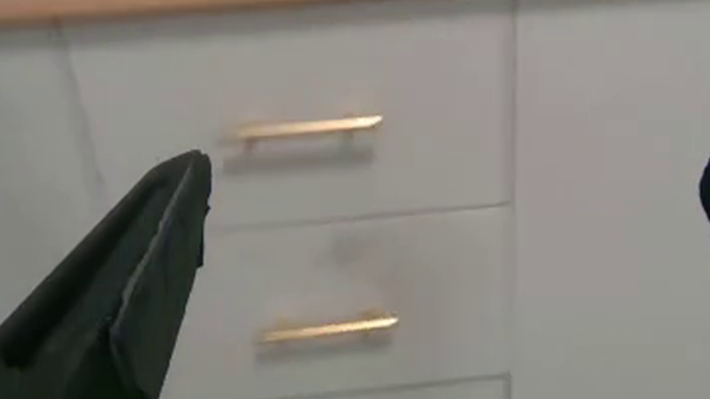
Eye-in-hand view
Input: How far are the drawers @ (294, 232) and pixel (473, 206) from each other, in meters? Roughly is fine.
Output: Around 0.19 m.
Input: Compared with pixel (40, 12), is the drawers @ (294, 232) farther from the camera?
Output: Yep.
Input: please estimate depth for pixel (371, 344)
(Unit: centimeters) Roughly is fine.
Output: Around 75 cm.
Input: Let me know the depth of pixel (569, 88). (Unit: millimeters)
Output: Around 625 mm.
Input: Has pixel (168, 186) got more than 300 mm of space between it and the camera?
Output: Nope.
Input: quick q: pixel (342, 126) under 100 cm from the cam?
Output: Yep.
